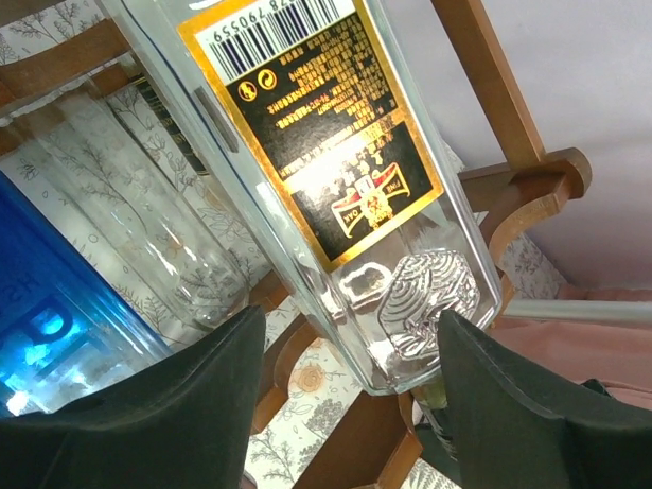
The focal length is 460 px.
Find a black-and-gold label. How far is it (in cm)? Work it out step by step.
Location: (312, 95)
Edges: (253, 150), (390, 68)
Apparent size = sqrt((390 - 253)**2 + (150 - 68)**2) = 160 px
True size ~ 4.3 cm
Distance = focal length * true size / apparent size = 460 * 4.3 / 160 = 12.4 cm
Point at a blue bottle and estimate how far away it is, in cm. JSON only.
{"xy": [28, 336], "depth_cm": 17.2}
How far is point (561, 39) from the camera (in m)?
0.425
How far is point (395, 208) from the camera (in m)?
0.134
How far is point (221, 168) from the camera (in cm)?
12.3
